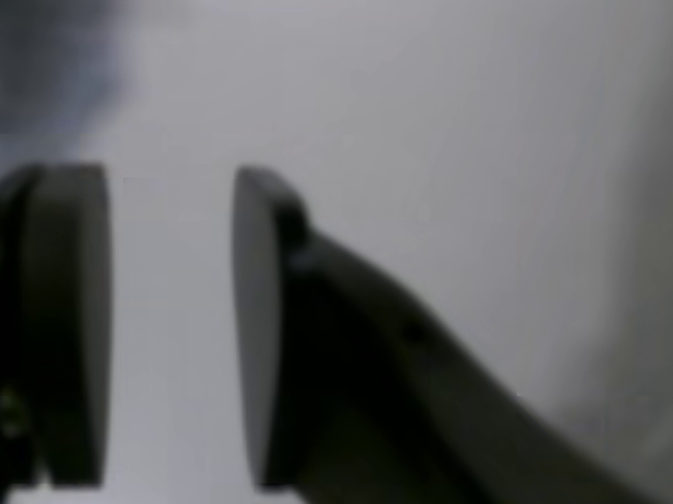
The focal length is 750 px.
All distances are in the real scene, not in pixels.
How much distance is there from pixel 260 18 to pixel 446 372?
0.188 metres

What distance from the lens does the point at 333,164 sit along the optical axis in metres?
0.258

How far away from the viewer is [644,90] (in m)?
0.308

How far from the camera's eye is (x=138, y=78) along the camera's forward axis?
0.738 ft

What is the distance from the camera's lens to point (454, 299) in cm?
28.3

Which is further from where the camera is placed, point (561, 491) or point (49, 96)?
point (49, 96)

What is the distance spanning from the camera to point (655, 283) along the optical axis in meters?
0.320

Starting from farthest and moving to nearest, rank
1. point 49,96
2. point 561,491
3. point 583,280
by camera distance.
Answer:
point 583,280, point 49,96, point 561,491

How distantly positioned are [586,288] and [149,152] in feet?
0.568

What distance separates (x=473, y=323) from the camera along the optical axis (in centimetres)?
28.8

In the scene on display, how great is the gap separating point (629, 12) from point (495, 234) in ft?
0.307

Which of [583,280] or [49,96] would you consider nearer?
[49,96]

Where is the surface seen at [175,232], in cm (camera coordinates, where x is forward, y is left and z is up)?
(23.6, 5.2, 0.6)

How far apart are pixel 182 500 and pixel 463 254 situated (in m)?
0.131

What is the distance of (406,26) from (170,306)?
0.123 meters

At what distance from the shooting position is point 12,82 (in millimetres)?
207

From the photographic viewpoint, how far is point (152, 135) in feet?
0.753

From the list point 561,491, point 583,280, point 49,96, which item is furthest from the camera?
point 583,280

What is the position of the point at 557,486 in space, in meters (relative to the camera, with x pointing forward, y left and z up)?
(0.065, -0.017, -0.019)

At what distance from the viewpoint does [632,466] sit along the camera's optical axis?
0.323 meters

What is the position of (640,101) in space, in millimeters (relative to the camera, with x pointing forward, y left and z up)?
(308, -107, 55)

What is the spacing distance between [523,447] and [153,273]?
18.1 centimetres

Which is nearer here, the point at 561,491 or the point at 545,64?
the point at 561,491
